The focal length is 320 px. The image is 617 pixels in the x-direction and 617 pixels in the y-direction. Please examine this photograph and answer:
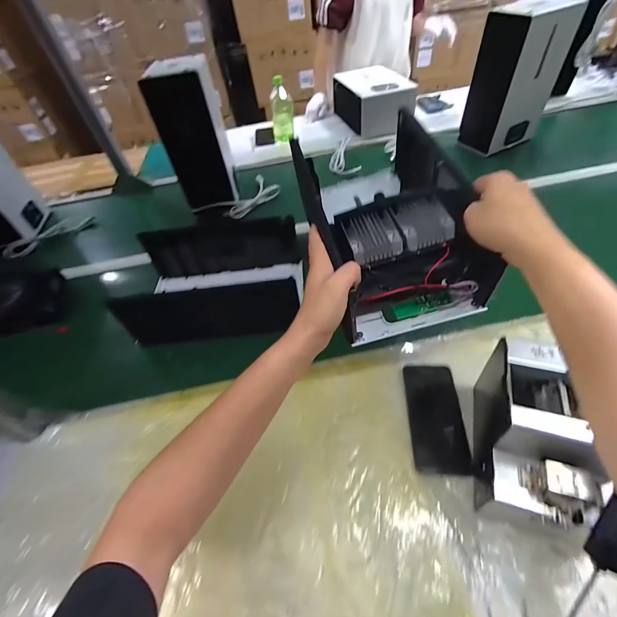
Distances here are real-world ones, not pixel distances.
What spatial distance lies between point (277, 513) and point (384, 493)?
0.143m

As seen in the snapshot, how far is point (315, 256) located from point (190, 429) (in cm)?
23.7

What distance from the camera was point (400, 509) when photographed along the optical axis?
1.342 feet

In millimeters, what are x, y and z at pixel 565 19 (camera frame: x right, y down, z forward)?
(653, -733, 814)

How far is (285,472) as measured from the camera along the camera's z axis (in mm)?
458

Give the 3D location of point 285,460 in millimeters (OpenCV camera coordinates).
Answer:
(-34, 221, 467)

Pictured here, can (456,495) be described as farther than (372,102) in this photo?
No

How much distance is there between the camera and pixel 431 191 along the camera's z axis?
46.2cm

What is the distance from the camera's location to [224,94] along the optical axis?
2.329 meters

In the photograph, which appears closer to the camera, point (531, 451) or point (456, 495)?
point (531, 451)

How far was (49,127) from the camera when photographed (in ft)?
6.772

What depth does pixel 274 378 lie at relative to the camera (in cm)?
33.9

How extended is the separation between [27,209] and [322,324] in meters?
1.074

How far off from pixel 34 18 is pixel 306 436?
3.610 feet

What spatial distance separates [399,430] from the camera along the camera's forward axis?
47.5 cm

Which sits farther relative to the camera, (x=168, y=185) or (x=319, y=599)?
(x=168, y=185)

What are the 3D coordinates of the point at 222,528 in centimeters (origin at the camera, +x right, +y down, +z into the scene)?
(-10.9, 28.0, 40.9)

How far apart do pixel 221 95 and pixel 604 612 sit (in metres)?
2.833

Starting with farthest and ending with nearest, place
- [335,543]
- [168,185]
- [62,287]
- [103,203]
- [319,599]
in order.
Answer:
[168,185] > [103,203] > [62,287] > [335,543] > [319,599]

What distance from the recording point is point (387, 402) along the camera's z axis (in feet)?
1.659

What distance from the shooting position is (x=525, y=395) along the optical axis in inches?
16.28

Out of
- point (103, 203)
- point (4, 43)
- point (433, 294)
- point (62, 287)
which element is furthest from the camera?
point (4, 43)

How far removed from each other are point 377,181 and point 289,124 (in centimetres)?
74.0
